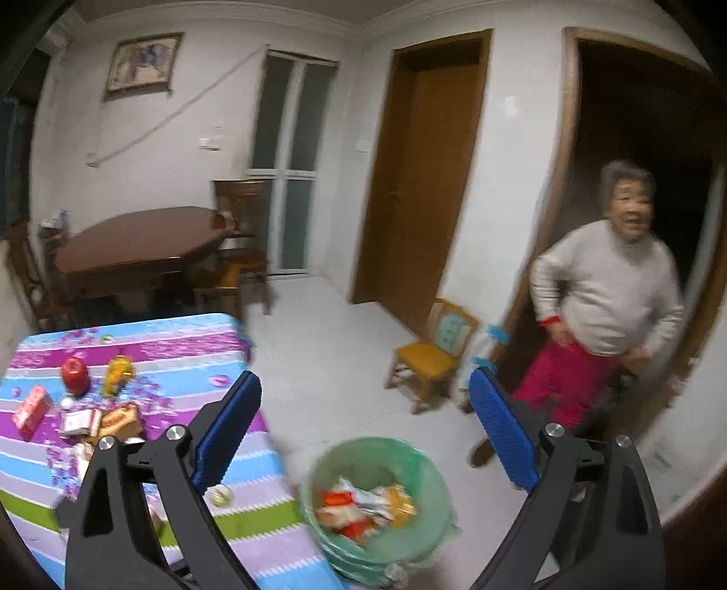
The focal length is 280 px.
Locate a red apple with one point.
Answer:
(74, 375)

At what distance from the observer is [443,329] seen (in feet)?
4.542

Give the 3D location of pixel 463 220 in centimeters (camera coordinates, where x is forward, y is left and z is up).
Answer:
(125.1, -46.9, 38.8)

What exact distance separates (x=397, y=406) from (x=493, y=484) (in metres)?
0.648

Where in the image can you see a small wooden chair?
[432,359]

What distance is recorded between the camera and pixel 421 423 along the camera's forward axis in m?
1.279

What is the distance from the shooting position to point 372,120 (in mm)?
1700

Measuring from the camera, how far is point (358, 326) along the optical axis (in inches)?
77.83

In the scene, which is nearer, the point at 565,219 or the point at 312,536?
the point at 312,536

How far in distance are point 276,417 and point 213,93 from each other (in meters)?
2.177

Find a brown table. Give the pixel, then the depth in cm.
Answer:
(132,245), 92.9 cm

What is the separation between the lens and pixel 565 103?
25.80 inches

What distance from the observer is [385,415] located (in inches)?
51.22

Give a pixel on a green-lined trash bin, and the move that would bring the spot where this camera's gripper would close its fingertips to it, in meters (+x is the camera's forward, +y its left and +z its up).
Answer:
(409,459), offset (0.296, -0.074, -0.238)

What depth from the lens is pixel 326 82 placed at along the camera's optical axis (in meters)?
1.780

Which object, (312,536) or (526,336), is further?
(526,336)

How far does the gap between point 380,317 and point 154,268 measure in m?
1.608

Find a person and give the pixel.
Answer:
[609, 308]

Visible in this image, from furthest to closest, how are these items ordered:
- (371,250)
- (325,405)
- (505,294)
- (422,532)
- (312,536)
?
(371,250) > (325,405) > (505,294) > (422,532) > (312,536)

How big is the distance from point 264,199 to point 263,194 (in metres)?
0.041

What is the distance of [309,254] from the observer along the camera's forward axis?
2.486m

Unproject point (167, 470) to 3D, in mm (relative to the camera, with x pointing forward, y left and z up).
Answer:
(52, 55, -47)

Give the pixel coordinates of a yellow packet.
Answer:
(119,373)
